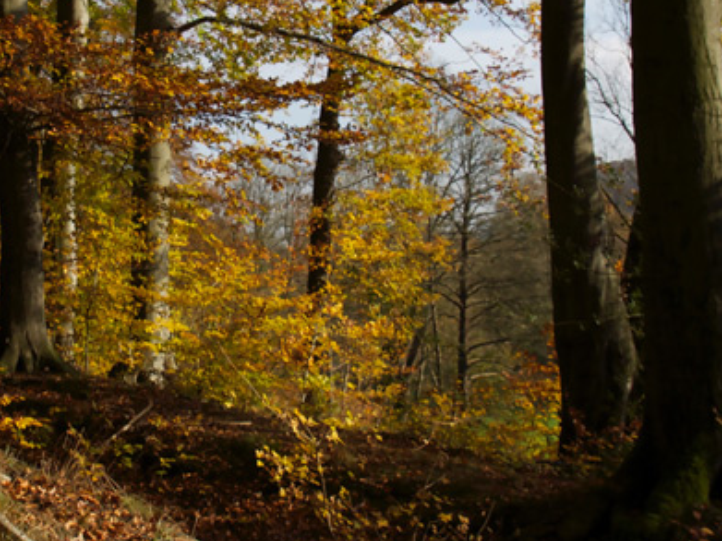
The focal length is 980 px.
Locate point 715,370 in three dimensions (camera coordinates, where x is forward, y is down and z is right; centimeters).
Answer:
(560, 51, 186)

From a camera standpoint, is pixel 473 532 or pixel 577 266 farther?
pixel 577 266

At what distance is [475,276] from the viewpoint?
85.8 feet

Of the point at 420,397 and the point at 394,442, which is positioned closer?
the point at 394,442

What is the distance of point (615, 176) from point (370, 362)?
15.8ft

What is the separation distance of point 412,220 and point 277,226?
325 centimetres

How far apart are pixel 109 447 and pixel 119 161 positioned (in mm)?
4805

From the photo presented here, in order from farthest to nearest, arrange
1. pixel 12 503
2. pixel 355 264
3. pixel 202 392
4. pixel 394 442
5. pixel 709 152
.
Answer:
pixel 355 264 → pixel 202 392 → pixel 394 442 → pixel 709 152 → pixel 12 503

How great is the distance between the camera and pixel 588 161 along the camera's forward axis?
8348mm

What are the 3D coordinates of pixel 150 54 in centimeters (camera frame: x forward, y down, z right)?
(908, -206, -201)

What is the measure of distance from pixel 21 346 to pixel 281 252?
664 cm

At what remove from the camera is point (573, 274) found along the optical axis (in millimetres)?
8193

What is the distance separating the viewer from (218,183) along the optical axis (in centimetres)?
1063

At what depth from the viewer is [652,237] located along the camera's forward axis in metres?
5.73

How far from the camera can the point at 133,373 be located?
35.3 ft

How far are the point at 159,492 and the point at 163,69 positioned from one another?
4260mm

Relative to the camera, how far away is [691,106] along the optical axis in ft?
18.4

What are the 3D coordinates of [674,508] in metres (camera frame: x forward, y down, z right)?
(5.49, 1.21, 1.60)

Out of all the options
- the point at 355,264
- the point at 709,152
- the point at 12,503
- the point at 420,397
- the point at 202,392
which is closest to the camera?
the point at 12,503

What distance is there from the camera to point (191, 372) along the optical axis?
11.4 metres

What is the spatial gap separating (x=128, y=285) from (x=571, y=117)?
521cm

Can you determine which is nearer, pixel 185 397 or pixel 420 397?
pixel 185 397

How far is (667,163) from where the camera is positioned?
5.66m
